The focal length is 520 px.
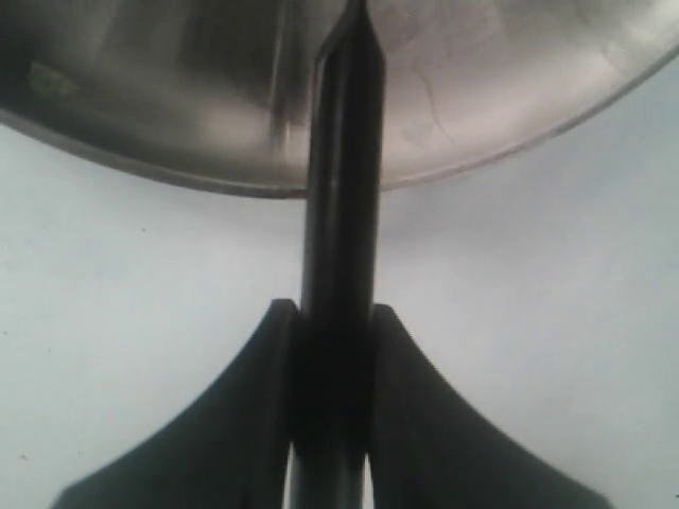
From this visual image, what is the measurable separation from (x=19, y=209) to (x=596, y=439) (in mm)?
213

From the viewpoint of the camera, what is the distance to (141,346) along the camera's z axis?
0.16 metres

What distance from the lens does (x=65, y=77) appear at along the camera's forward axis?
0.12m

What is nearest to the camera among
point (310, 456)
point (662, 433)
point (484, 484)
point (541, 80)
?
point (484, 484)

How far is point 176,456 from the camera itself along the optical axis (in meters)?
0.07

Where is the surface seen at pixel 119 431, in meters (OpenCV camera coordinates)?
(-0.069, 0.063, 0.166)

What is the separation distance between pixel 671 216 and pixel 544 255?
4.5 cm

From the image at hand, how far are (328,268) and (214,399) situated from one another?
0.04 metres

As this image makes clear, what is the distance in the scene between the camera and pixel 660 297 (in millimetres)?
185

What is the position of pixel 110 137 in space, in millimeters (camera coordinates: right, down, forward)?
(-54, -22, 124)

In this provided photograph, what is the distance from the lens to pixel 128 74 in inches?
4.79

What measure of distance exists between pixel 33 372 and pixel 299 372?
0.308ft

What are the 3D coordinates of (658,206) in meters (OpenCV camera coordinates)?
(0.104, -0.008, 0.172)

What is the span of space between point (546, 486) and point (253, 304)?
0.11 metres

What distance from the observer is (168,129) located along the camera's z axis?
0.417 ft

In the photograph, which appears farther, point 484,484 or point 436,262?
point 436,262

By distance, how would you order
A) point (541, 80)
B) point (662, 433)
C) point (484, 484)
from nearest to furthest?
point (484, 484), point (541, 80), point (662, 433)

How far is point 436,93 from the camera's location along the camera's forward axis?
0.14 m

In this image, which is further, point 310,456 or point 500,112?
point 500,112

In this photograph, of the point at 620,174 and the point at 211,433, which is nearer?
the point at 211,433

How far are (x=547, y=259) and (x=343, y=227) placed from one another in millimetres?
94

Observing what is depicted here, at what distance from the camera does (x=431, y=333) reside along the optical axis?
17.4 cm

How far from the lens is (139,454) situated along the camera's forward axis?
0.220 feet
